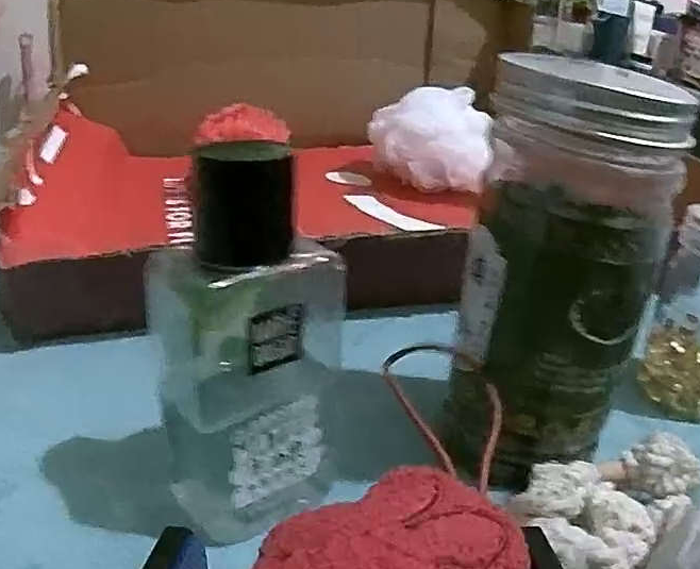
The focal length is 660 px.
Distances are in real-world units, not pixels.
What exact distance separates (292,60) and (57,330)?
0.302 meters

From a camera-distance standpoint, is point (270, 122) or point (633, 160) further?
point (270, 122)

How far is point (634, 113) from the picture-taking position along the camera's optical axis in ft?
0.478

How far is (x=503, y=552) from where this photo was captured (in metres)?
0.092

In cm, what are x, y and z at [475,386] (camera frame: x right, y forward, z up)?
(3.8, 19.4, -3.0)

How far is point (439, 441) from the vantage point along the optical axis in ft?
0.707

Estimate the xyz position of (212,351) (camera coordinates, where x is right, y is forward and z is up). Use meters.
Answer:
(-0.031, 0.148, -0.015)

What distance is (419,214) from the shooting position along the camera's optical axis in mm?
392

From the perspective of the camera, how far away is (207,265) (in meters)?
0.149

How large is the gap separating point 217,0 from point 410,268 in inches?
11.26

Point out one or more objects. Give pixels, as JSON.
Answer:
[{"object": "red cord", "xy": [440, 420]}]

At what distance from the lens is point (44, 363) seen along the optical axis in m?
0.242

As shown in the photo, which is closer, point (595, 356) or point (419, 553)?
point (419, 553)

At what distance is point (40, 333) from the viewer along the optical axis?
253 mm

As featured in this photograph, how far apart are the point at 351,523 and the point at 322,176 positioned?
1.218ft

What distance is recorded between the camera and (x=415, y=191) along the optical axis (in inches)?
17.06

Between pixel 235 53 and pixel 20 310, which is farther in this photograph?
pixel 235 53

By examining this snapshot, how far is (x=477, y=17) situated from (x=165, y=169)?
271mm
